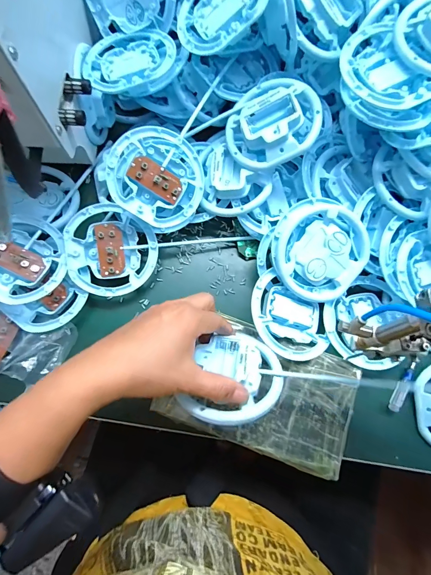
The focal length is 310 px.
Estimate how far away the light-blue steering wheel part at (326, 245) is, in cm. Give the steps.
Edges: (319, 199), (319, 303)
True size ~ 11.5 cm
Apparent size = 303 - 199 = 104 px
Depth = focal length * true size / apparent size = 310 * 11.5 / 104 = 34.3 cm
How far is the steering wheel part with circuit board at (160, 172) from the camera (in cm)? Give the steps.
Edges: (155, 125), (155, 231)
True size ~ 11.9 cm
Apparent size = 231 - 125 = 106 px
Depth = focal length * true size / apparent size = 310 * 11.9 / 106 = 34.8 cm
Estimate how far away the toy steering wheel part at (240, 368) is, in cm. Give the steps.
Edges: (175, 396), (280, 396)
True size ~ 9.6 cm
Apparent size = 280 - 175 = 105 px
Depth = focal length * true size / apparent size = 310 * 9.6 / 105 = 28.3 cm
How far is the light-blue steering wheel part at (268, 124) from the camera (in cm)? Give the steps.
Edges: (226, 124), (322, 124)
True size ~ 10.5 cm
Apparent size = 322 - 226 = 96 px
Depth = focal length * true size / apparent size = 310 * 10.5 / 96 = 33.9 cm
